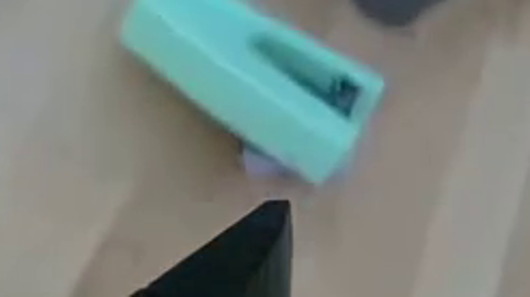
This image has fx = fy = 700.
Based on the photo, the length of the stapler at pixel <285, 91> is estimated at 115 millimetres.
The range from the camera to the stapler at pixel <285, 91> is 302 millimetres.
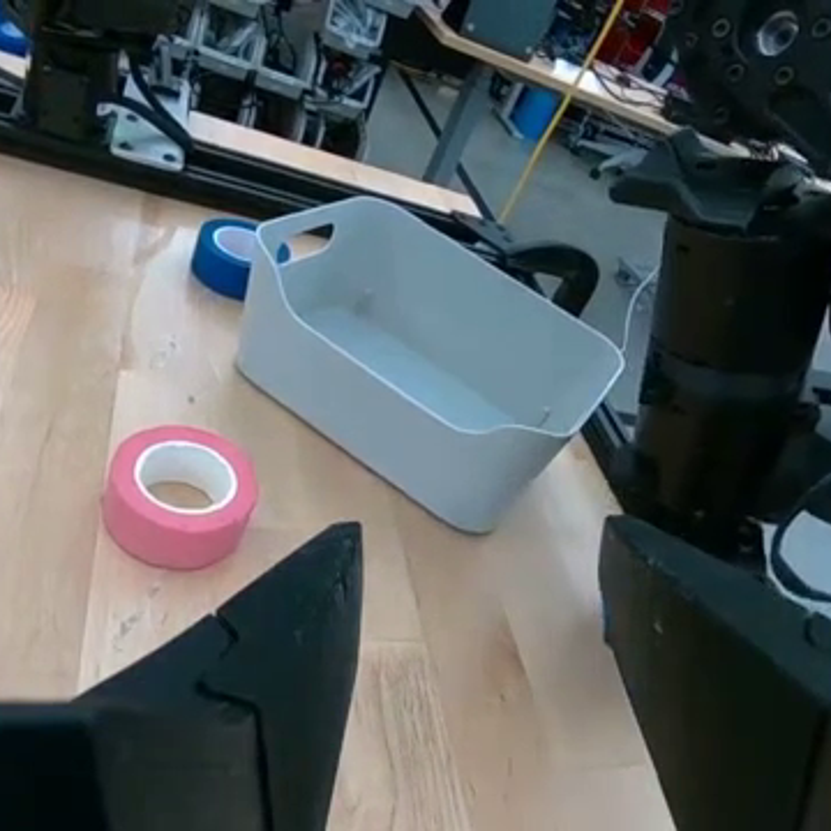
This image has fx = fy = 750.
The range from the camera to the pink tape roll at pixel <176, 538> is 299 millimetres.
